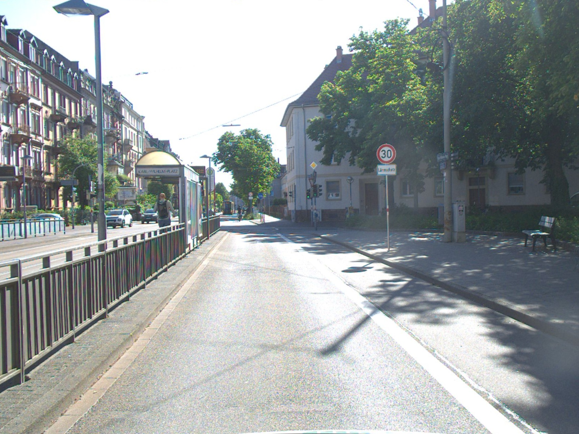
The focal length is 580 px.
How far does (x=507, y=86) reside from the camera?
25.1 m

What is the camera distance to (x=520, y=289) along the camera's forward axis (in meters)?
9.39

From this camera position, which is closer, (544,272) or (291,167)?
(544,272)

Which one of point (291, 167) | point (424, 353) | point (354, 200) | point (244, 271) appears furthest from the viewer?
point (291, 167)

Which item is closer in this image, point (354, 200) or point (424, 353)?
point (424, 353)

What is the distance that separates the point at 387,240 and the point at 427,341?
51.6ft

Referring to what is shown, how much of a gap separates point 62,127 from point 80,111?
8.00 meters

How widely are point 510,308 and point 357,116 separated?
38344mm

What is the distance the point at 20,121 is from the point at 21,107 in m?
1.36

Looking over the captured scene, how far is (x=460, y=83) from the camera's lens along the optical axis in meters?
23.8

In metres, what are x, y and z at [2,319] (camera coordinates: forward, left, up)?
(4.49, 2.14, -0.73)

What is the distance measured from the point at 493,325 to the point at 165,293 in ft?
17.0

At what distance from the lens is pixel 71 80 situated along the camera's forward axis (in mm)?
76000

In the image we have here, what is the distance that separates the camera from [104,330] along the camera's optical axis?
6.87 meters

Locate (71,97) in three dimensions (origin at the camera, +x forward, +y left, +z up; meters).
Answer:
(74.74, 27.38, 14.30)

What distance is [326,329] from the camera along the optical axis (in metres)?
7.24

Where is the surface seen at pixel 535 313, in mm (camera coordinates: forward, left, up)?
(7591, -3253, -1218)

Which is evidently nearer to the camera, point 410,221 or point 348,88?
point 410,221

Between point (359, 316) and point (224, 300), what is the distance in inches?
101

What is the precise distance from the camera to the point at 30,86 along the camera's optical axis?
197 feet

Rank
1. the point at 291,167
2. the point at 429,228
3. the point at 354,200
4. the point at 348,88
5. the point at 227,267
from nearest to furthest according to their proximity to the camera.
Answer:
the point at 227,267, the point at 429,228, the point at 348,88, the point at 354,200, the point at 291,167

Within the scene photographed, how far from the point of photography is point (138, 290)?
32.9 ft

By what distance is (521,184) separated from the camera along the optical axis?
44.3m
